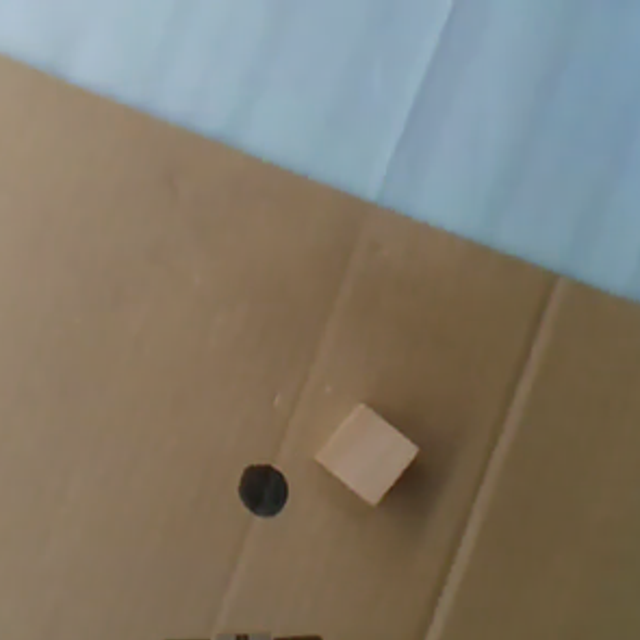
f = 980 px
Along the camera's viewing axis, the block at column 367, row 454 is 392 millimetres out.
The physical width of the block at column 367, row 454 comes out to 30 millimetres.
